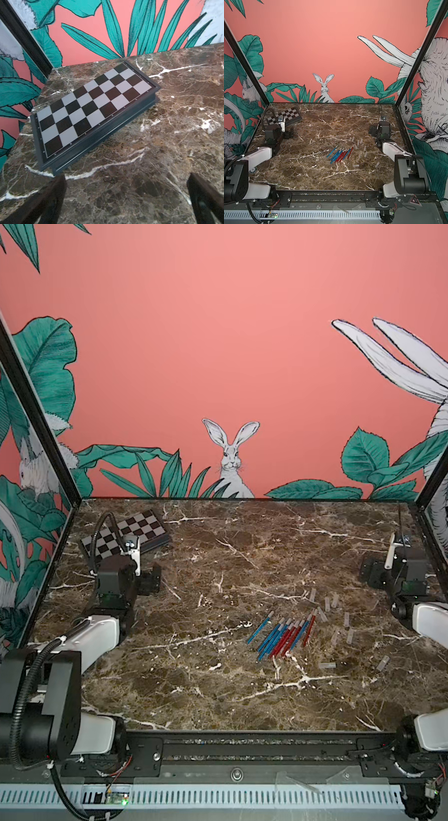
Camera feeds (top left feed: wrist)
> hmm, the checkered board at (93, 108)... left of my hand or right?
Hmm, left.
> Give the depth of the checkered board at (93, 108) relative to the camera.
Depth: 254 millimetres.
